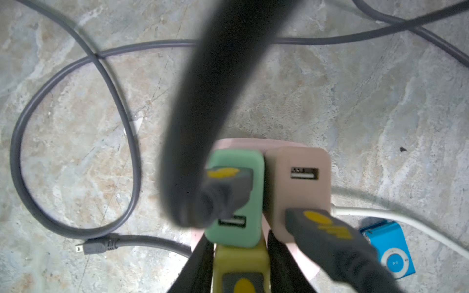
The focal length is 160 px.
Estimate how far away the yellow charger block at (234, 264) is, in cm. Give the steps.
Physical span: about 2.4 cm
Edges: (213, 264), (269, 264)
Apparent span = 269 - 213 = 56 px
Distance from the camera = focal length * physical span / apparent span = 160 * 2.4 / 56 = 6.9 cm
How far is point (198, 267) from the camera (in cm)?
6.8
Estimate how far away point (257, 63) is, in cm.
15.3
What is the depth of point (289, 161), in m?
0.075
